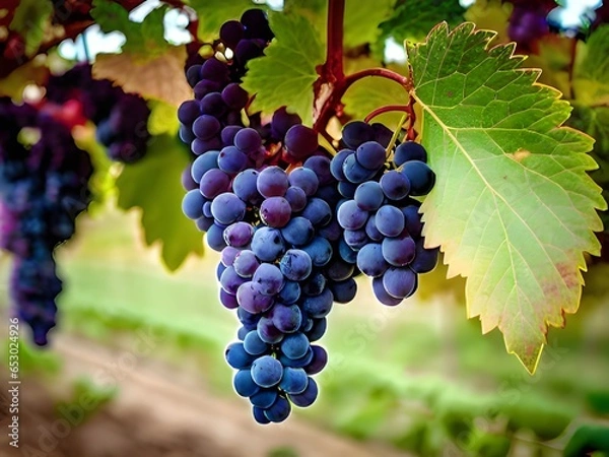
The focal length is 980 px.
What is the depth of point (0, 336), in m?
0.902
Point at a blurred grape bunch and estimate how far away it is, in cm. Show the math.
Pixel: (105, 111)
Opposite edges: (62, 74), (145, 146)
Span in the image = sqrt((145 - 62)^2 + (146 - 74)^2) = 110 px
Physical span: about 7.8 cm
Depth = focal length * physical span / span in the image = 980 * 7.8 / 110 = 69.5 cm
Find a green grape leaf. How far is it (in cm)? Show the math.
Pixel: (504, 184)
Opposite edges: (462, 25), (535, 367)
Span in the image = sqrt((535 - 462)^2 + (367 - 25)^2) = 350 px
Physical span: about 15.7 cm
Depth = focal length * physical span / span in the image = 980 * 15.7 / 350 = 44.0 cm
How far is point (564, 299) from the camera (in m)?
0.429
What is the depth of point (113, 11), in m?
0.572
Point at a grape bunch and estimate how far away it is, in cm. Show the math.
Pixel: (287, 219)
Opposite edges: (248, 12), (315, 399)
Span in the image = sqrt((315 - 248)^2 + (399 - 12)^2) = 393 px
Physical span: about 18.5 cm
Depth = focal length * physical span / span in the image = 980 * 18.5 / 393 = 46.1 cm
